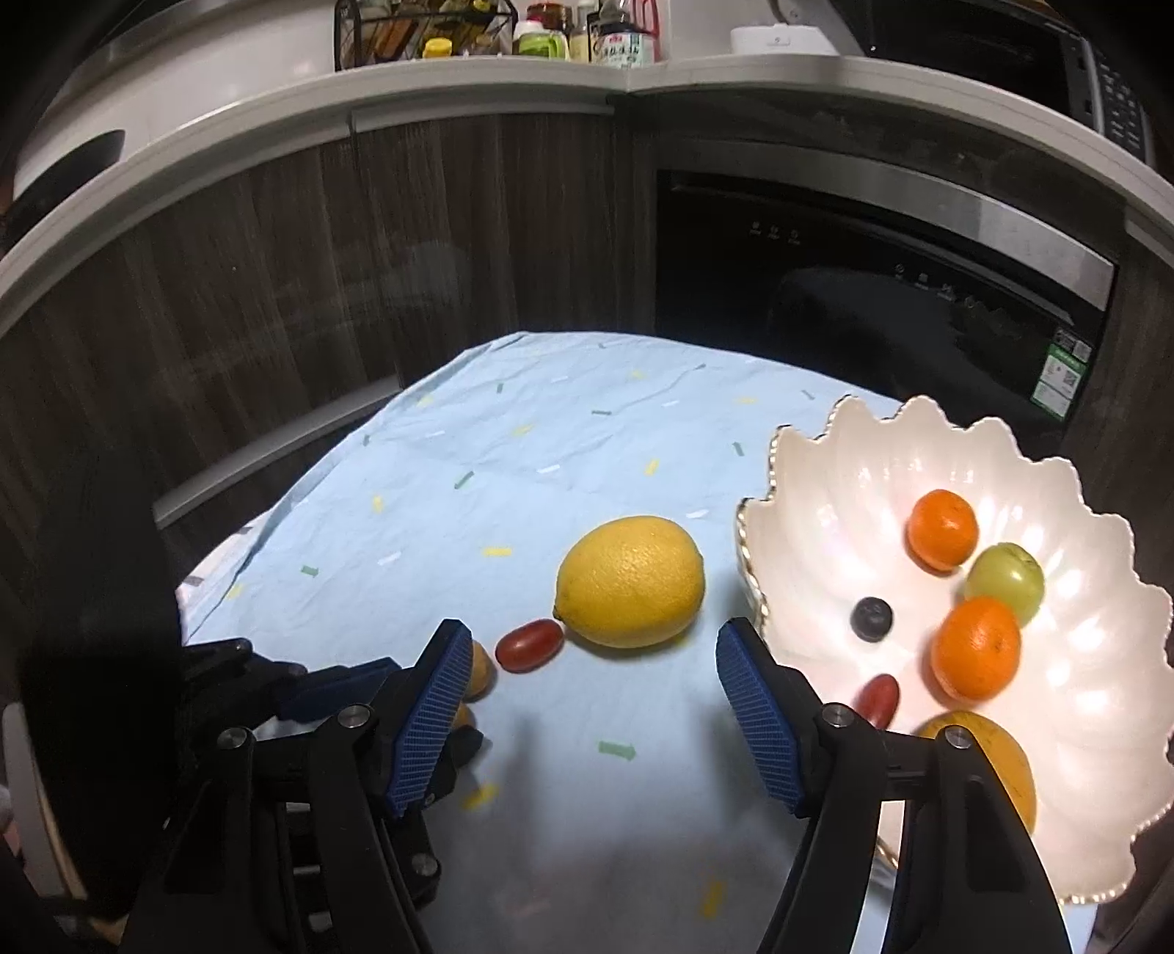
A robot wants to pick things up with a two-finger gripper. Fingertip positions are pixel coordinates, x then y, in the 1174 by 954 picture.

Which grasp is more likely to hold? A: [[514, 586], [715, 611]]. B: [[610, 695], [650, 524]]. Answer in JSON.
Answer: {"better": "B", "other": "blocked"}

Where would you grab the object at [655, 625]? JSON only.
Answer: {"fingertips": [[569, 539], [617, 691]]}

